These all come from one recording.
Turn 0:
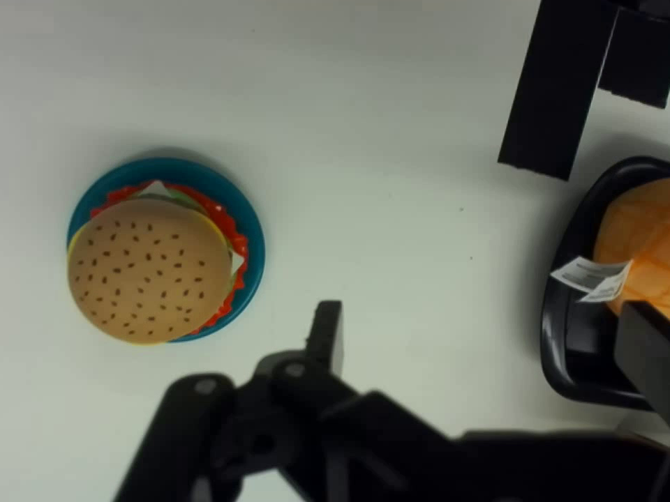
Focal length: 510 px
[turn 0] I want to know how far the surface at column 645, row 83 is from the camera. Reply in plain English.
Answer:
The surface at column 645, row 83 is at a depth of 308mm.
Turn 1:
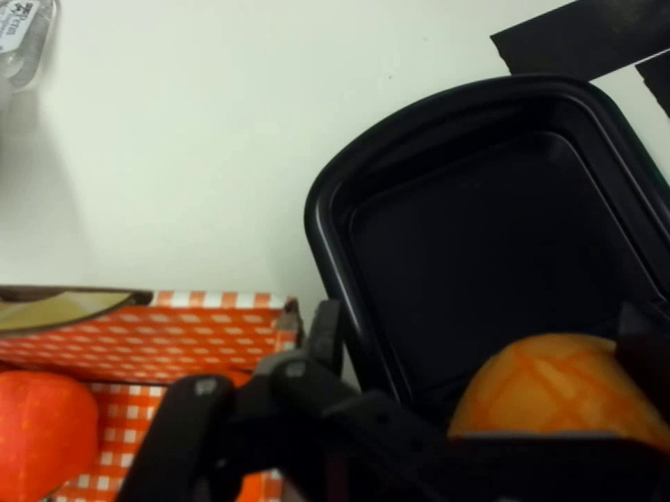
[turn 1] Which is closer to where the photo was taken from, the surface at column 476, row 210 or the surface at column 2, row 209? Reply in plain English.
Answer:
Between the surface at column 476, row 210 and the surface at column 2, row 209, the one that comes first in depth is the surface at column 476, row 210.
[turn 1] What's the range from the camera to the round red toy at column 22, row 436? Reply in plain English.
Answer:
The range from the camera to the round red toy at column 22, row 436 is 217mm.
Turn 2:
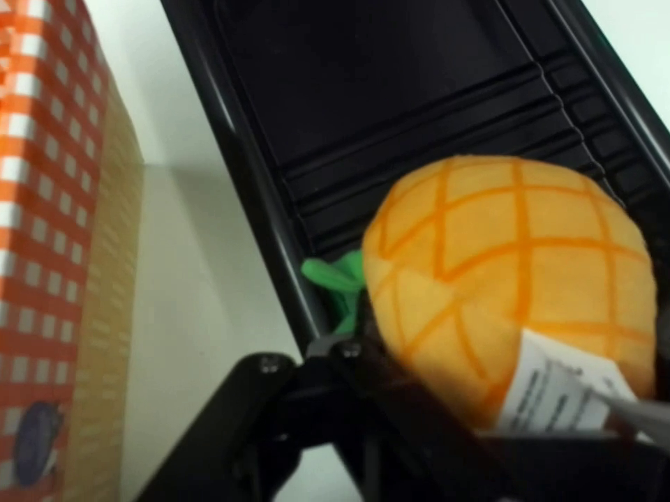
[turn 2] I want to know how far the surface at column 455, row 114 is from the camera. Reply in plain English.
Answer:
From the look of it, the surface at column 455, row 114 is 218mm from the camera.
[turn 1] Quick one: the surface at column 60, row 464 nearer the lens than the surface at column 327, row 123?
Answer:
Yes
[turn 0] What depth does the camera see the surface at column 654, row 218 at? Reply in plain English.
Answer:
The distance between the lens and the surface at column 654, row 218 is 246mm.
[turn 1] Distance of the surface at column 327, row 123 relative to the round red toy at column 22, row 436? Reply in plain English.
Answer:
Taking depth into account, the round red toy at column 22, row 436 and the surface at column 327, row 123 are 203mm apart.
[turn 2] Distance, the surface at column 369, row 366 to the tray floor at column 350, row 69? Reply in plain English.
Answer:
The distance from the surface at column 369, row 366 to the tray floor at column 350, row 69 is 157mm.
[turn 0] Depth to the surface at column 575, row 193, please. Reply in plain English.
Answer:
The surface at column 575, row 193 sits 317mm from the camera.
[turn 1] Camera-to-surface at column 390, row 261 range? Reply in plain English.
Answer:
Along the camera's viewing axis, the surface at column 390, row 261 is 254mm out.
